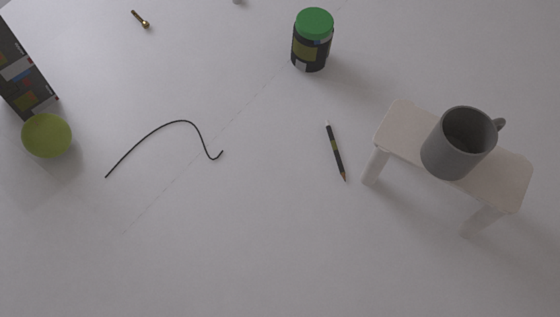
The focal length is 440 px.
how far away is the pencil located at [335, 149] from the mug located at [464, 137]
Roughly is fine.
21 cm
Less than 30 cm between the lens and the pencil located at [335, 149]? Write 1 for yes and 0 for no.
0
Does the bolt located at [140, 20] fall at a range of less than 100 cm from the camera? Write 1 for yes and 0 for no.
1
Find the distance between the mug located at [464, 137] and the camera. Roughly is fine.
62 cm
Hey, which is nearer the camera, point [364, 112] or point [498, 9]?
point [364, 112]
Which lies at the greater depth: point [435, 111] or point [2, 37]?
point [435, 111]
